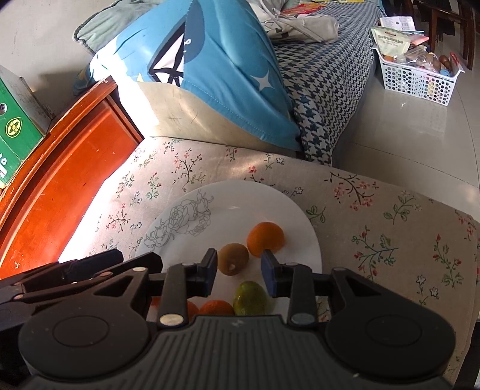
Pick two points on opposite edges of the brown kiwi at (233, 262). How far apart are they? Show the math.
Physical size ≈ 2.9 cm
Edges: (233, 243), (234, 275)
Apparent size = sqrt((234 - 233)^2 + (275 - 243)^2) = 32 px
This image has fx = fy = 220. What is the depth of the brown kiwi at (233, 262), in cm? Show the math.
Distance = focal length * physical size / apparent size = 220 * 2.9 / 32 = 19.9 cm
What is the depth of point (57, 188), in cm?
31.3
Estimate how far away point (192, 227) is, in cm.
24.9
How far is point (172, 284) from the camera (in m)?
0.078
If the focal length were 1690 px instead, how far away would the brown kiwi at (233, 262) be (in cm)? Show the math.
Distance = focal length * physical size / apparent size = 1690 * 2.9 / 32 = 153.2 cm
